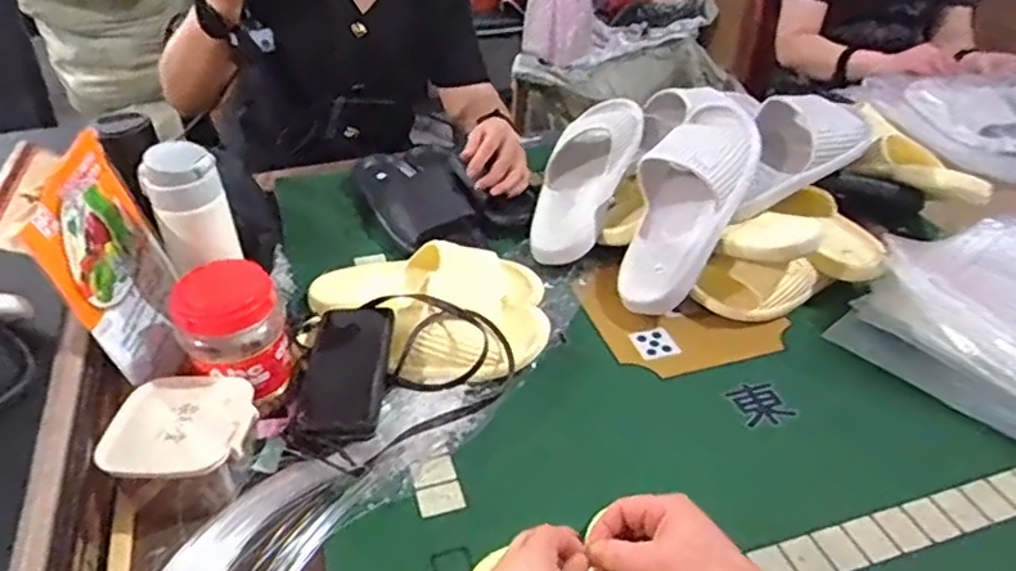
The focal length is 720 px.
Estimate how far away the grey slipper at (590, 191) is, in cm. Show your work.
Opposite edges: (620, 98), (541, 264)
True span across the view ≈ 24.8 cm
Span in the image = √((620 - 541)² + (264 - 98)²) = 184 px
Depth = focal length · true span / span in the image = 720 · 24.8 / 184 = 97.0 cm
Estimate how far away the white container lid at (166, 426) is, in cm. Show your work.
Opposite edges: (110, 421), (256, 420)
True span across the view ≈ 12.4 cm
Span in the image = √((256 - 110)² + (421 - 420)²) = 146 px
Depth = focal length · true span / span in the image = 720 · 12.4 / 146 = 61.2 cm
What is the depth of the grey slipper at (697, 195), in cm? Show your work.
Opposite edges: (736, 103), (623, 303)
True span across the view ≈ 27.2 cm
Span in the image = √((736 - 623)² + (303 - 103)²) = 230 px
Depth = focal length · true span / span in the image = 720 · 27.2 / 230 = 85.1 cm
